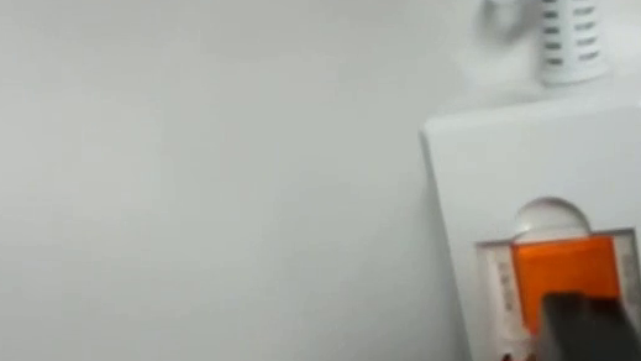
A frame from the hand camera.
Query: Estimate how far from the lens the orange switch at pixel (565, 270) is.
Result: 17.5 centimetres
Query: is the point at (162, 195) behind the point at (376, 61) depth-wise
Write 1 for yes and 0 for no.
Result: 1
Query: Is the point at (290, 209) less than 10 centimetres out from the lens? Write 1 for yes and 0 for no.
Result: 0
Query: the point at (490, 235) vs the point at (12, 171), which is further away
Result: The point at (12, 171)
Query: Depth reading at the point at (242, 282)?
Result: 25.8 centimetres
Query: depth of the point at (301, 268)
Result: 24.8 centimetres
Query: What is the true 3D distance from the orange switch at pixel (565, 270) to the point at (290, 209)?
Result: 9.0 centimetres
